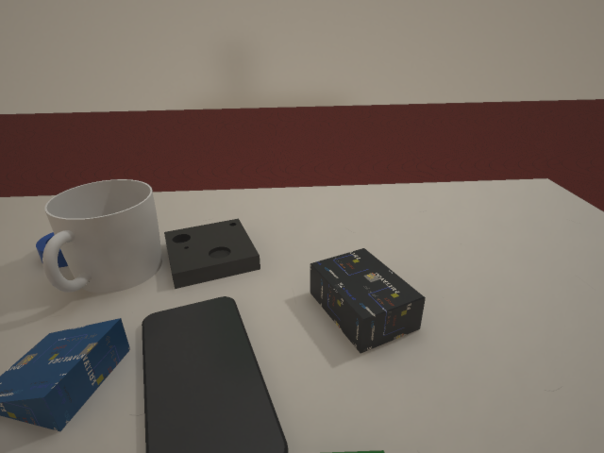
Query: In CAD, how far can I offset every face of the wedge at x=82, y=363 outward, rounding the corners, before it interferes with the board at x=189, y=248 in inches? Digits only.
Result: 3.0
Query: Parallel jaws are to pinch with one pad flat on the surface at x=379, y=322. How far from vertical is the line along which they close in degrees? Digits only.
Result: 90
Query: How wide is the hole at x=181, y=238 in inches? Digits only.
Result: 0.7
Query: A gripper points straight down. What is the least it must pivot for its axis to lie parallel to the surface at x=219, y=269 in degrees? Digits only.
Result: 1
